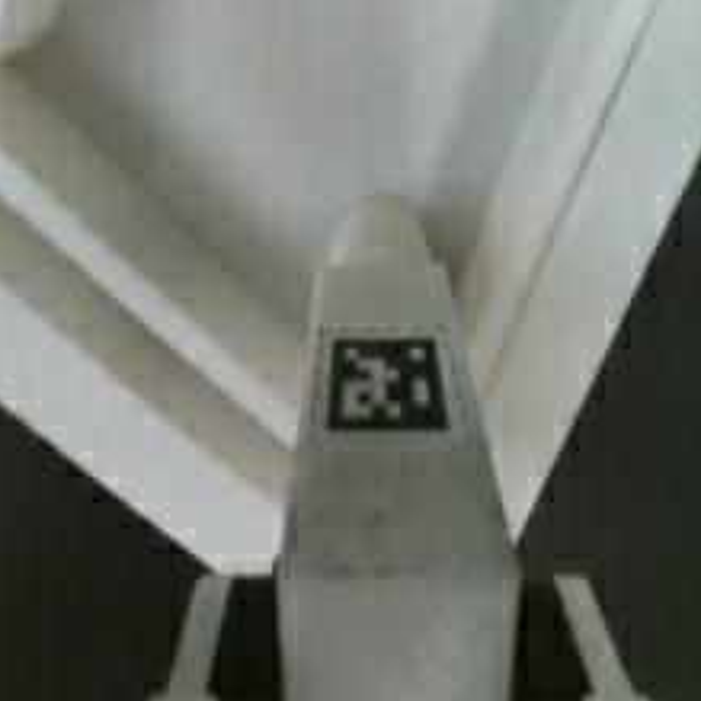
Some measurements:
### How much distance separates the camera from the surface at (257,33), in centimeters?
13.7

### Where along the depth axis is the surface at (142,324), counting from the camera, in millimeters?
146

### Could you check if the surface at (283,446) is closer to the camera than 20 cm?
Yes.

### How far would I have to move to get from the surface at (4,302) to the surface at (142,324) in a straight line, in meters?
0.034

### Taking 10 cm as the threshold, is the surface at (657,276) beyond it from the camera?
Yes.

